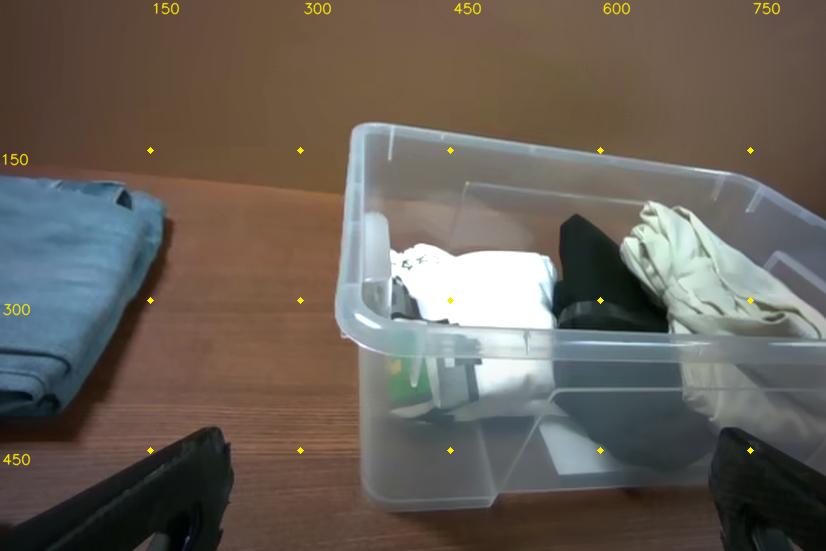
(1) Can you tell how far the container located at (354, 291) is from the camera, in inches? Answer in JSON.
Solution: {"value_in": 7.7}
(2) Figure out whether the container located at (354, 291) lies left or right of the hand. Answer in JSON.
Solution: {"value": "left"}
